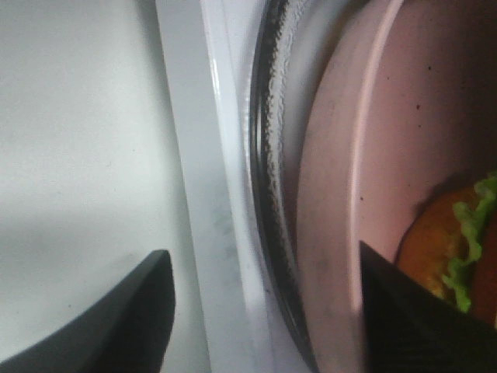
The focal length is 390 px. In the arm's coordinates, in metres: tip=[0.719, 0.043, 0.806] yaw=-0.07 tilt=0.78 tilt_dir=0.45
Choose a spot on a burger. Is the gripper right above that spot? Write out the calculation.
Burger: at (458, 249)
Going straight down, the gripper lands at: (177, 271)
Offset right in the picture: about 0.073 m
Offset up in the picture: about 0.011 m
Picture right, in the arm's axes = (cos(yaw), sin(yaw)) = (cos(-0.07), sin(-0.07)) = (0.998, -0.070)
Picture up, in the arm's axes = (-sin(yaw), cos(yaw)) = (0.070, 0.998)
Move = offset right * picture right + offset up * picture up = 0.073 * (0.998, -0.070) + 0.011 * (0.070, 0.998) = (0.074, 0.006) m
New position = tip + move = (0.719, 0.043) + (0.074, 0.006) = (0.793, 0.049) m
Length of the move = sqrt(0.074^2 + 0.006^2) = 0.074 m
Lined up (within 0.02 m)? 0.074 >= 0.02, so no
